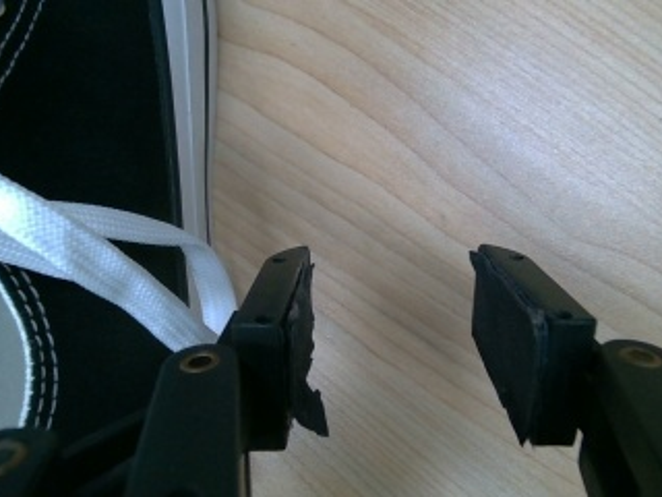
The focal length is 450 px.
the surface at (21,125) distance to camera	10.0 cm
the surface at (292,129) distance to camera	14.9 cm
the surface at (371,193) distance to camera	14.6 cm
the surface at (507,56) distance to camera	14.0 cm
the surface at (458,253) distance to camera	14.2 cm
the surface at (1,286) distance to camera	8.9 cm
